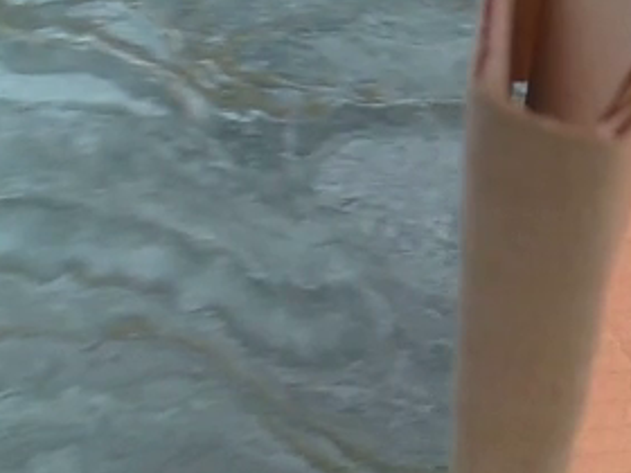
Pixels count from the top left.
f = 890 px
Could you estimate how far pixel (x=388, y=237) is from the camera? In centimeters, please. approx. 22.4 centimeters
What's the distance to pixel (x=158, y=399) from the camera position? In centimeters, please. approx. 20.2 centimeters
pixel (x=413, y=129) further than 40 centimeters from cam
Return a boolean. false
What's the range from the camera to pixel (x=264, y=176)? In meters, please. approx. 0.236 meters
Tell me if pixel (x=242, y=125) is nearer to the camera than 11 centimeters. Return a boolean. false
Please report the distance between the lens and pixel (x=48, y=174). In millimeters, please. approx. 237 millimeters
